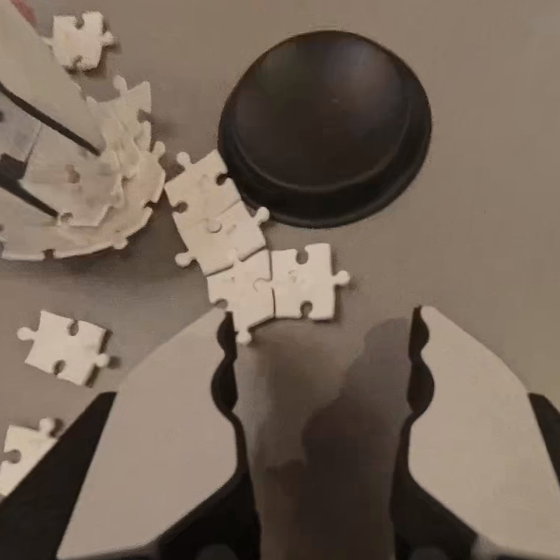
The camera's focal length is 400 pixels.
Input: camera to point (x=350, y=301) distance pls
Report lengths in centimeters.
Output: 15.9 cm
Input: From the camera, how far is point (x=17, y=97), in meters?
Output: 0.129 m
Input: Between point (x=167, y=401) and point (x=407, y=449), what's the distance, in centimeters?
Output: 5.1 cm
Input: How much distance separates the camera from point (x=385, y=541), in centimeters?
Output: 12.6 cm
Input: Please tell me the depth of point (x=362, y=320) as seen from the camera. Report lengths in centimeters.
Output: 15.5 cm
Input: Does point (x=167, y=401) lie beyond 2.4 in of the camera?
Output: Yes
